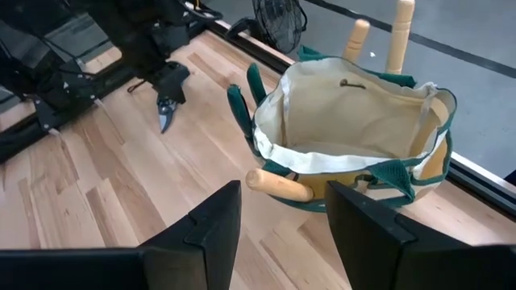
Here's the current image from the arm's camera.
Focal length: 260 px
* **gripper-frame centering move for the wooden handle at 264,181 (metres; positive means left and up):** 0.010, -0.035
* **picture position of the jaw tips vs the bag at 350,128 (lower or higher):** lower
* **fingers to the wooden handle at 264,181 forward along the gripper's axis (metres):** 0.072
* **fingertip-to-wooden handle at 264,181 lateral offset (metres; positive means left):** 0.010
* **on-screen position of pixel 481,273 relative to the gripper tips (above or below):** below
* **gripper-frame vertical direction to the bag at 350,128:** down
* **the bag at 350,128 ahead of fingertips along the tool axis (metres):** 0.243
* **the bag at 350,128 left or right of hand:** right
